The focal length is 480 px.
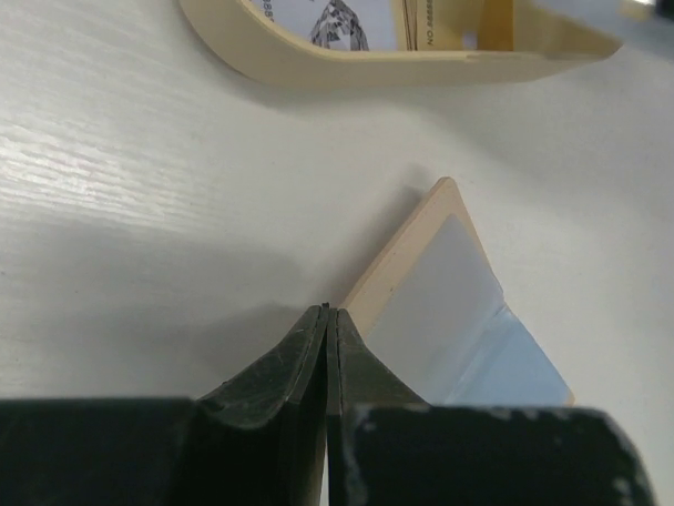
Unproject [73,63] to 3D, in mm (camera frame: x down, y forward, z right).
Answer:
(-55, 142, -77)

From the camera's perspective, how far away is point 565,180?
0.818 feet

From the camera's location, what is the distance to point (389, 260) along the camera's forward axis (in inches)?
6.06

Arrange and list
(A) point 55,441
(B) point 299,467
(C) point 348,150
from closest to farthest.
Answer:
(A) point 55,441 → (B) point 299,467 → (C) point 348,150

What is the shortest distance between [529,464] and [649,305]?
1.043 ft

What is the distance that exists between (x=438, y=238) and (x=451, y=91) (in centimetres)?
7.7

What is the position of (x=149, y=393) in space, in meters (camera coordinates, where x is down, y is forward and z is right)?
(0.045, 0.154, -0.060)

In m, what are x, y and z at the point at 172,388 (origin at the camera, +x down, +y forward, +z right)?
(0.045, 0.158, -0.054)

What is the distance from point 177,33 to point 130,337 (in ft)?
0.320

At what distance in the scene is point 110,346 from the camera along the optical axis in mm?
149

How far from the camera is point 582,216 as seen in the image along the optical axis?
0.841 ft

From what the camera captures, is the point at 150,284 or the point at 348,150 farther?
the point at 348,150

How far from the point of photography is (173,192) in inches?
6.14

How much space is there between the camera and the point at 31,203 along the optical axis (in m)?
0.138

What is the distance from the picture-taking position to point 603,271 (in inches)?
10.54

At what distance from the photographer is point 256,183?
169 millimetres

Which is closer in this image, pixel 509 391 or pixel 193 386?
pixel 193 386

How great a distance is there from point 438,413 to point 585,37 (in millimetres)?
232

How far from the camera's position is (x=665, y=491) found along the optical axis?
309 millimetres

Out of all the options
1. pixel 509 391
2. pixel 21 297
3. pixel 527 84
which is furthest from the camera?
pixel 527 84

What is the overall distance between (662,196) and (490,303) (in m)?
0.186

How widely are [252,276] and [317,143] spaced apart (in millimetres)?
55
